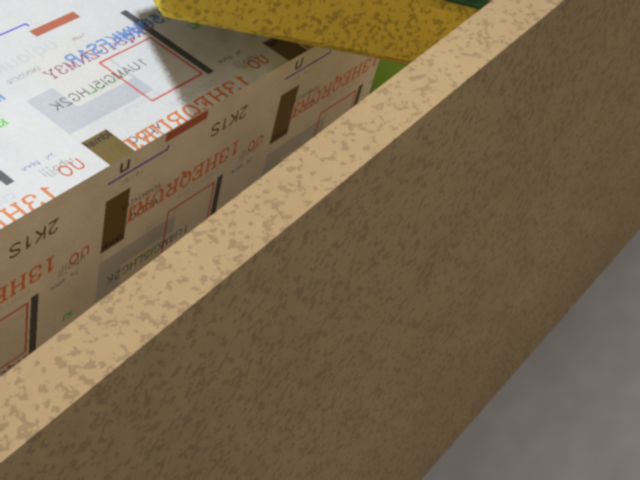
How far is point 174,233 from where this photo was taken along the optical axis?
0.296 meters

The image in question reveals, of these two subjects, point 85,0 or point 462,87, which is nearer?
point 462,87

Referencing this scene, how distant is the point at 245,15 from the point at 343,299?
3.27 inches

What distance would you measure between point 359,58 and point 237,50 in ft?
0.162

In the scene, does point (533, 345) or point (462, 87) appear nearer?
point (462, 87)

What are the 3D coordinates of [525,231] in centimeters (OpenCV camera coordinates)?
(5.4, -0.2, 29.2)

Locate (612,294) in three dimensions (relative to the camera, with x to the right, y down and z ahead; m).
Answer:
(0.105, 0.020, 0.402)

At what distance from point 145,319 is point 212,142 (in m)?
0.127

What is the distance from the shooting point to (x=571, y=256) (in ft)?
1.158

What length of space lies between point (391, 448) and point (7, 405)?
0.162m

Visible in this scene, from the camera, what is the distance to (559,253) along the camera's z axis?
1.107 feet

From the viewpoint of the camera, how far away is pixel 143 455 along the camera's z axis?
17.5 cm

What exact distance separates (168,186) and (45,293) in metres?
0.041

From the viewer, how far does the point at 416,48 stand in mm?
288

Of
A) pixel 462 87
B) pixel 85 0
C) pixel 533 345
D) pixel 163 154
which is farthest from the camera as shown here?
pixel 533 345

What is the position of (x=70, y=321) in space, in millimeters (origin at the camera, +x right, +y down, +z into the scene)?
(-62, 20, 278)

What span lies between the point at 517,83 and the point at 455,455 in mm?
157

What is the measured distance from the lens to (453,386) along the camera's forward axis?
0.315 metres

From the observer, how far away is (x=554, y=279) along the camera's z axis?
35.0 cm

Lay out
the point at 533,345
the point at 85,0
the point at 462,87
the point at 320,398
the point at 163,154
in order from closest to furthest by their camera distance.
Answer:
the point at 462,87 < the point at 320,398 < the point at 163,154 < the point at 85,0 < the point at 533,345

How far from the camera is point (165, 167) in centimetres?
27.1

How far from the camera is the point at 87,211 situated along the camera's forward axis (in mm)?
253
